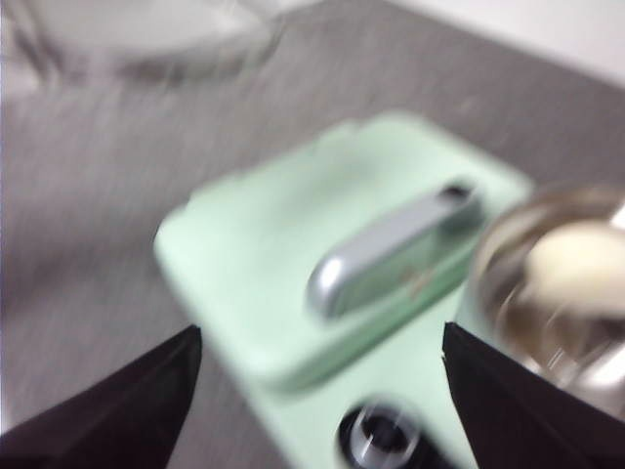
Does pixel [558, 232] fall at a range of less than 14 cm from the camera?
no

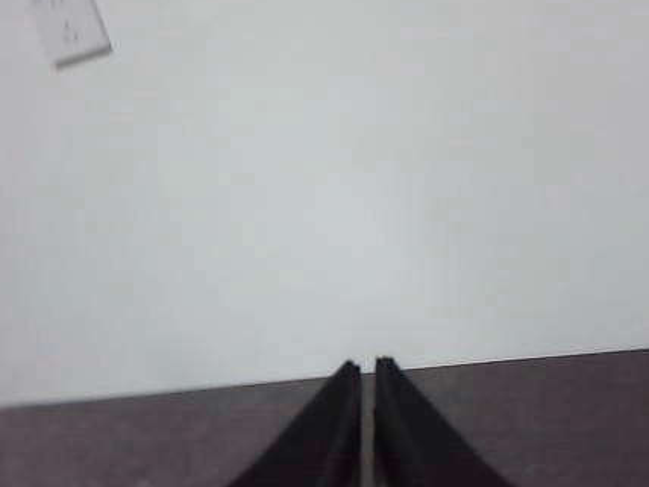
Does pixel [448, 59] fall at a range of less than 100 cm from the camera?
yes

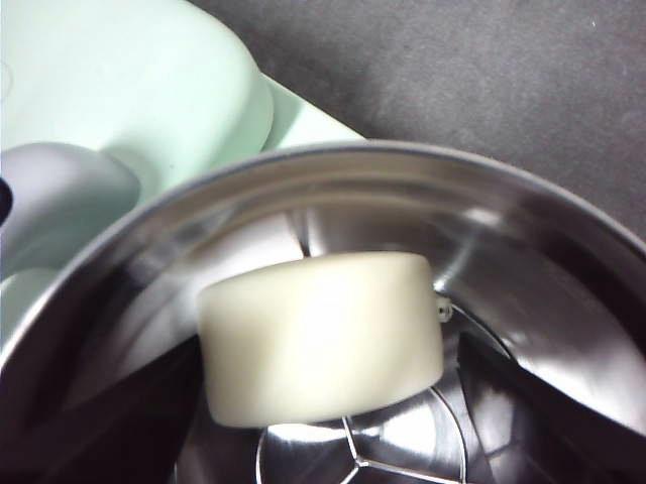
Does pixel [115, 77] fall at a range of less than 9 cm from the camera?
no

